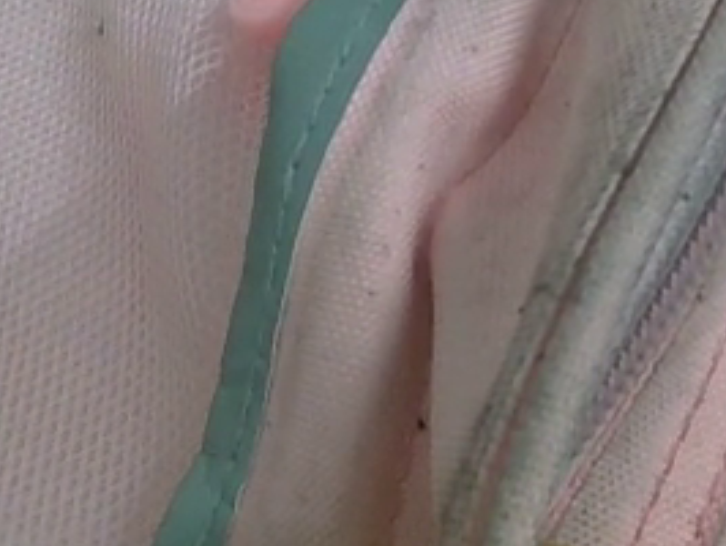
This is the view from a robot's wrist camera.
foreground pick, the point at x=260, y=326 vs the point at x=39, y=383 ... the point at x=260, y=326
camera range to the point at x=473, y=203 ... 0.107 m
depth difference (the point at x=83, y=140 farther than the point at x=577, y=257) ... 0.073 m
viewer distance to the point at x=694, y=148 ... 0.089 m
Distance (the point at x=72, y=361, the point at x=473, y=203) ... 0.065 m
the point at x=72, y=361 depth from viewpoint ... 0.145 m
